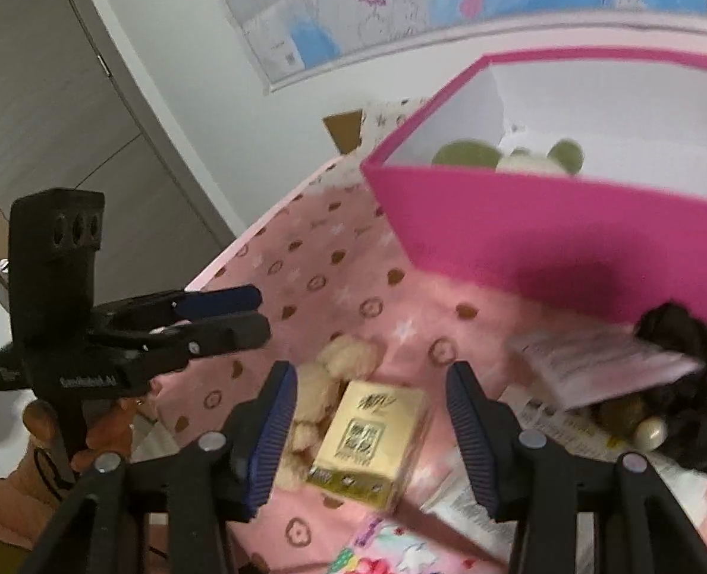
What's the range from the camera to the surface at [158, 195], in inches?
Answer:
Looks like 48.9 inches.
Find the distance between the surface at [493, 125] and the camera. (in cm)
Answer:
Around 36.7 centimeters.
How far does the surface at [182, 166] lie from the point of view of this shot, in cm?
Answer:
Depth: 127.7 centimeters.
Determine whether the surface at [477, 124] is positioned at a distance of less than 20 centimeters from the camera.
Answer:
Nope
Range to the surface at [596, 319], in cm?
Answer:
The camera is 19.9 centimeters from the surface at [596, 319].
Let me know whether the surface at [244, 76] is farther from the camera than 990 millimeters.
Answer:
Nope
